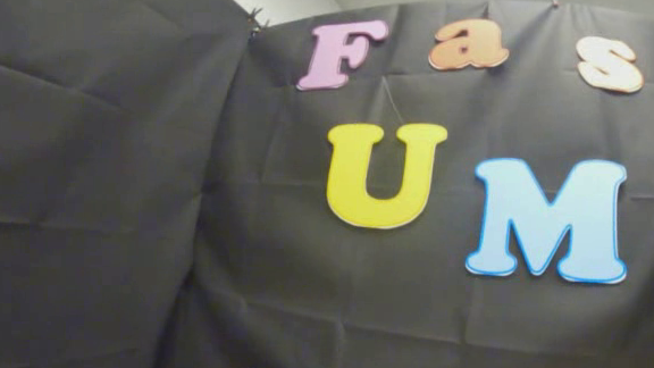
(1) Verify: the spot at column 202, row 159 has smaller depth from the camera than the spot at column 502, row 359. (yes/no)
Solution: no
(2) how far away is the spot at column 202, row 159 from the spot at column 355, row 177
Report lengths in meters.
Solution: Looks like 0.584 m.
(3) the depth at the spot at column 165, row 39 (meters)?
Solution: Roughly 1.119 m from the viewpoint.
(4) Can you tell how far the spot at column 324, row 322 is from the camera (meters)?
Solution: Roughly 0.974 m from the viewpoint.
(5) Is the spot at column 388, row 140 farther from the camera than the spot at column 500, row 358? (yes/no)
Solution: yes
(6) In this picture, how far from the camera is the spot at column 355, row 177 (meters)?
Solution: Depth: 1.133 m.
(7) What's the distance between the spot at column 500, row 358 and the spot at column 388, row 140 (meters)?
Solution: About 0.807 m.
